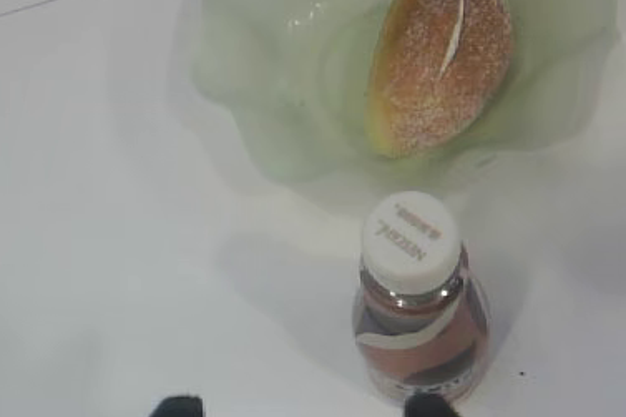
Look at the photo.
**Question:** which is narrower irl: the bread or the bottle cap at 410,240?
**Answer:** the bottle cap

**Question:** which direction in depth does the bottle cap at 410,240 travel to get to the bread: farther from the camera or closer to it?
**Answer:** farther

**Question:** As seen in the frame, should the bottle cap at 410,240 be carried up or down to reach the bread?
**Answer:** up

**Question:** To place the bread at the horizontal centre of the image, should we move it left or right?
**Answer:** left

